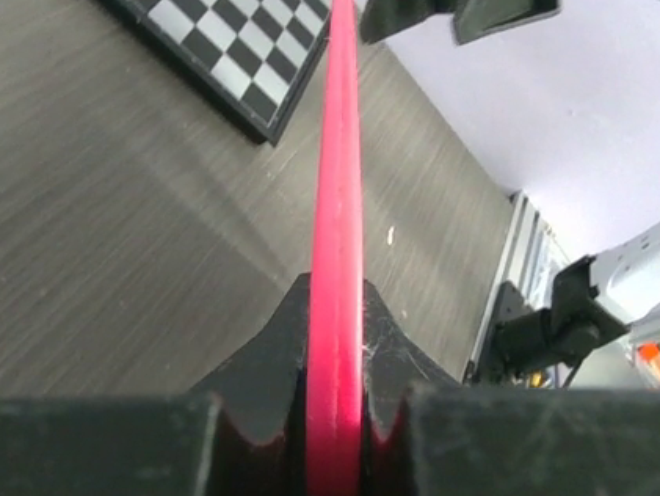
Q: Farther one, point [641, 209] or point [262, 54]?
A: point [641, 209]
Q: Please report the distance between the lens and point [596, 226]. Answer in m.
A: 0.993 m
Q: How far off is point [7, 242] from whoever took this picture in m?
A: 0.422 m
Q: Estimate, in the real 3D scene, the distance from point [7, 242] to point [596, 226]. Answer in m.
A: 0.825 m
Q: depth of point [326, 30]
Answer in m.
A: 0.759 m
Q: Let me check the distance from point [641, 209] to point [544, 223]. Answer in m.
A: 0.138 m
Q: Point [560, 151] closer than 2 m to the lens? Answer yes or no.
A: yes
